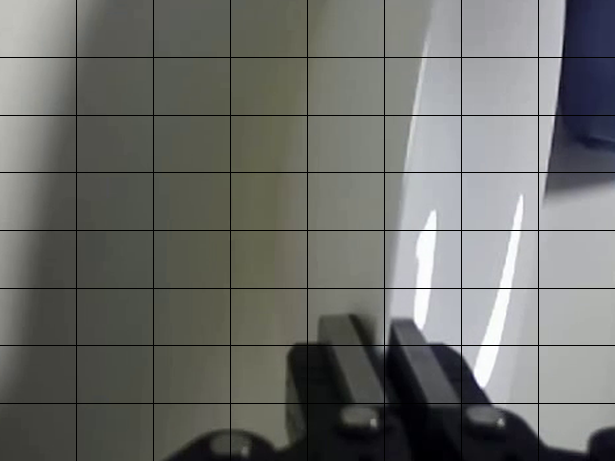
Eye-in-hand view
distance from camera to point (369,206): 18 cm
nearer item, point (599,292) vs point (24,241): Point (24,241)
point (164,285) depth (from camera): 19 cm
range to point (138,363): 19 cm
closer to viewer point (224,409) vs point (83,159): Point (83,159)
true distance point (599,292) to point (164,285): 53 cm
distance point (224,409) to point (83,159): 9 cm
